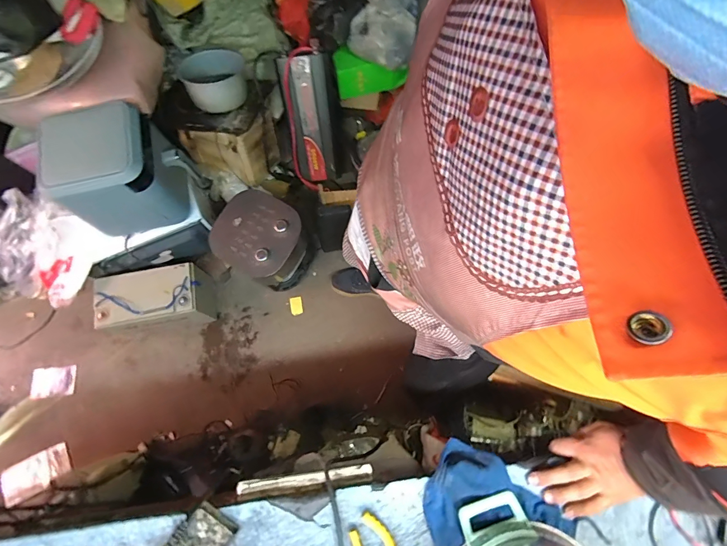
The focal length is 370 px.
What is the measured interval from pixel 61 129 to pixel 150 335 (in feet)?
2.491

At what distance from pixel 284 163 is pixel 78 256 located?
0.826 metres

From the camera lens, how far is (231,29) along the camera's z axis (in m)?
1.340

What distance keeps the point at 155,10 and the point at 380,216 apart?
136.2 centimetres

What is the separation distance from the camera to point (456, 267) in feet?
0.842

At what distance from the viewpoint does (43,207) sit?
3.941ft

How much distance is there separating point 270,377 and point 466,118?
1319 mm

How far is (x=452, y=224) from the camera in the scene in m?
0.245

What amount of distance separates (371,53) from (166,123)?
0.744 meters

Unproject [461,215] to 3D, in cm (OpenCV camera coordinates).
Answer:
(6.2, -3.6, 23.3)

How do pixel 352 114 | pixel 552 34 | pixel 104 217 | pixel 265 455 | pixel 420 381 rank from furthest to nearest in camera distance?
pixel 352 114, pixel 265 455, pixel 104 217, pixel 420 381, pixel 552 34

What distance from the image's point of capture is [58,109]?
3.775 feet

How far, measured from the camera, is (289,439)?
4.253 feet

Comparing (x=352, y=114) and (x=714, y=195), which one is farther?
(x=352, y=114)

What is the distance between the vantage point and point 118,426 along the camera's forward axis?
1.369 metres

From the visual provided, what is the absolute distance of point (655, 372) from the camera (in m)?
0.103

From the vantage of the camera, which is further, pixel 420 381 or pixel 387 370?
pixel 387 370

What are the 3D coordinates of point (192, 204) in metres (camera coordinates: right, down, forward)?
(-0.582, -0.233, 1.265)

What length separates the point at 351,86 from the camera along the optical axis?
1460mm

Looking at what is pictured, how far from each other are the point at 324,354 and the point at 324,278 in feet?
1.002

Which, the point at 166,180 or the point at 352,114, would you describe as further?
the point at 352,114

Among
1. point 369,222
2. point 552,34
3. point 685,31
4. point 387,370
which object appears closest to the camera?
point 685,31

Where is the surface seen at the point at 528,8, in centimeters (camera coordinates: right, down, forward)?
(7.4, -11.9, 16.8)
